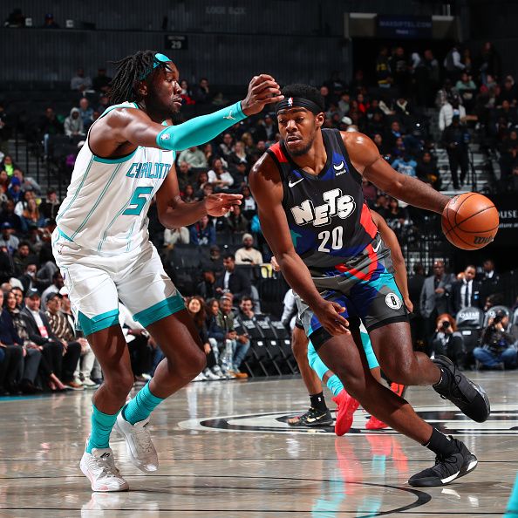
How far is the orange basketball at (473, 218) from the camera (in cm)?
516.4
